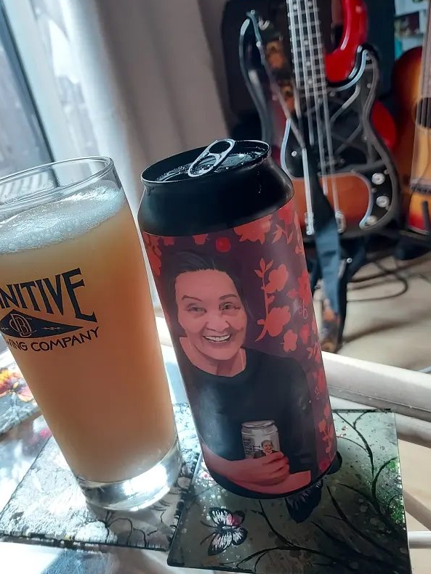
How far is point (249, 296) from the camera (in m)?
0.204
